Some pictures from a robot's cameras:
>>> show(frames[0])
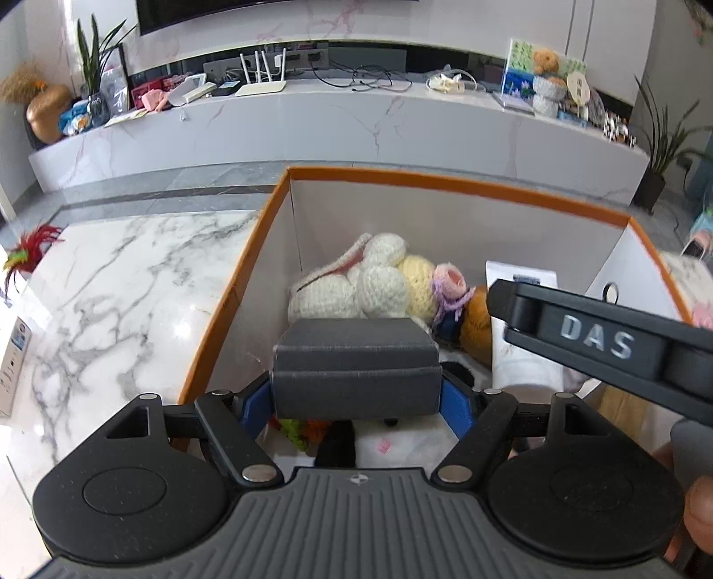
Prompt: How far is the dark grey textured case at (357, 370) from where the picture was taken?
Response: Roughly 11.9cm.

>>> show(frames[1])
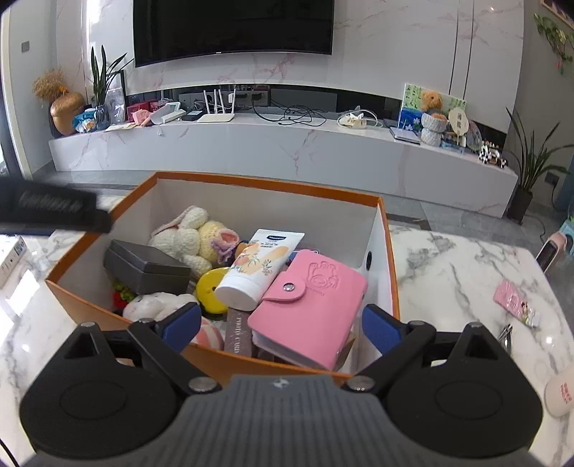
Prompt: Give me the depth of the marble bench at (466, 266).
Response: Roughly 37.1cm.

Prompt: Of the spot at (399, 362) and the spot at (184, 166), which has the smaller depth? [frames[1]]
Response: The spot at (399, 362).

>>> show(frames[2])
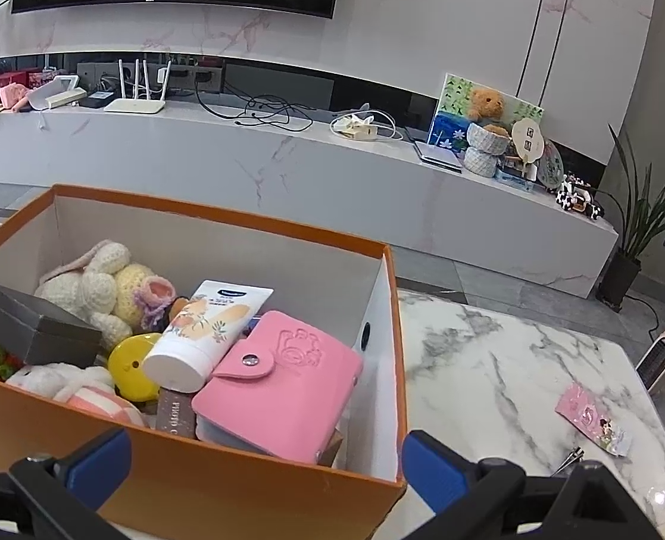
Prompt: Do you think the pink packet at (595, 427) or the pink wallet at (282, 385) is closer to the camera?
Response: The pink wallet.

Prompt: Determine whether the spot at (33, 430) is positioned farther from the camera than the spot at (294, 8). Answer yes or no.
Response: No.

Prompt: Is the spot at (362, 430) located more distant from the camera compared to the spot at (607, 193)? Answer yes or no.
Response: No.

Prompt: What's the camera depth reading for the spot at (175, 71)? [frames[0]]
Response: Roughly 115.8cm.

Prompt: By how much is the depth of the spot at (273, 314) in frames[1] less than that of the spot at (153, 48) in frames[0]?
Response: 82.0cm.

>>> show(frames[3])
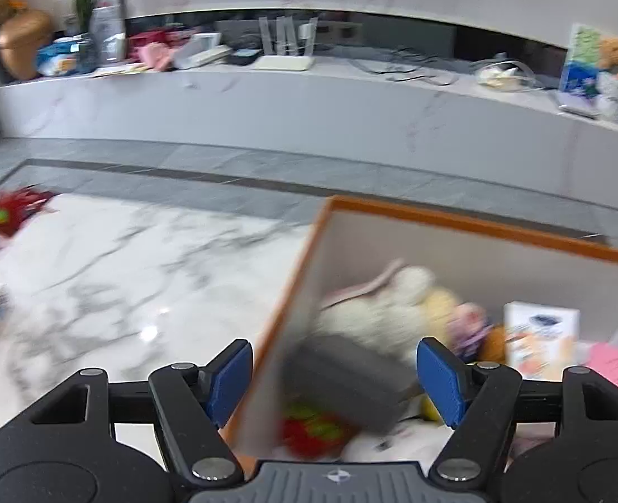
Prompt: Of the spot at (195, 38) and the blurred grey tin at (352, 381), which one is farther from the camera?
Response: The spot at (195, 38).

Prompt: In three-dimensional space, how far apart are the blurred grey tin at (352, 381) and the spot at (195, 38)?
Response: Roughly 159.1cm.

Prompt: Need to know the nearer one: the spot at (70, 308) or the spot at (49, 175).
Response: The spot at (70, 308).

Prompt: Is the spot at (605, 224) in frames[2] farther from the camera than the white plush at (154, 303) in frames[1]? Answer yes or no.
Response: Yes.

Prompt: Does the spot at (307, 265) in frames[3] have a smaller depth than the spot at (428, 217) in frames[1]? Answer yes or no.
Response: Yes.

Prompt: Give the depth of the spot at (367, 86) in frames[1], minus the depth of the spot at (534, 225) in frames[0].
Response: 101.8cm.

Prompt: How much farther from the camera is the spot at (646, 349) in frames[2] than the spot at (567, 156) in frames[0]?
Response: 28.6cm.

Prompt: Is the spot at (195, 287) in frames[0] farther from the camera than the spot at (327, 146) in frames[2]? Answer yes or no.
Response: No.

